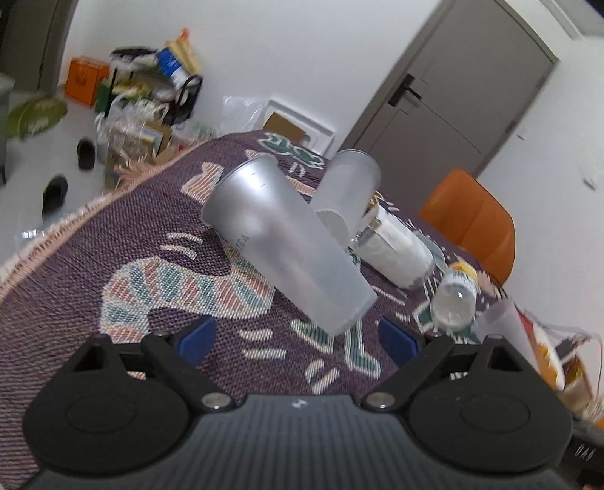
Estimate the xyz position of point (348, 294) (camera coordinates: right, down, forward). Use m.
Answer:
(0.039, 0.034, 0.217)

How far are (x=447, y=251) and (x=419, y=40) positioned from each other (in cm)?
138.8

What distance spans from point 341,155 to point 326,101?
1331 mm

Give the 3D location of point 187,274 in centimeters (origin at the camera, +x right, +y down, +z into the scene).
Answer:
(-8.5, 1.8, 20.3)

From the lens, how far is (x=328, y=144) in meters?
1.621

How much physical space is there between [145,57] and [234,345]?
1849 mm

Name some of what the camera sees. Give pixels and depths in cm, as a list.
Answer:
- patterned cloth [113, 245]: 18.1 cm

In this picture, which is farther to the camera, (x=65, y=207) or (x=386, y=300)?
(x=65, y=207)

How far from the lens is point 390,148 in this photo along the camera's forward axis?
1562mm

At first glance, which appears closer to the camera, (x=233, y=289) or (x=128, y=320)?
(x=128, y=320)

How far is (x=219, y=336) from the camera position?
17.8 cm

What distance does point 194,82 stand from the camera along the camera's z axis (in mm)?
1379

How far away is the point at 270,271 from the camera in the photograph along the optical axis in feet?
0.734

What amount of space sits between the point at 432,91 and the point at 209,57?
1.353 meters

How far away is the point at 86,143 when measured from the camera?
1.112 meters

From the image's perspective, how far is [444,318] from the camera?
31.3 cm

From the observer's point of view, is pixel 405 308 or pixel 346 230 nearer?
pixel 346 230

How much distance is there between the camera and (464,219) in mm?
798
